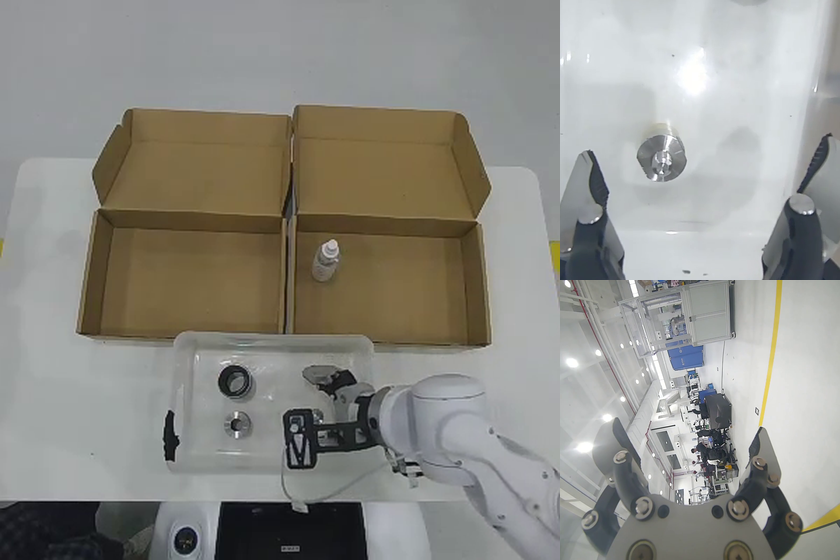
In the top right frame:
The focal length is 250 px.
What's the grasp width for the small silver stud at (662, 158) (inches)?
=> 0.9 inches
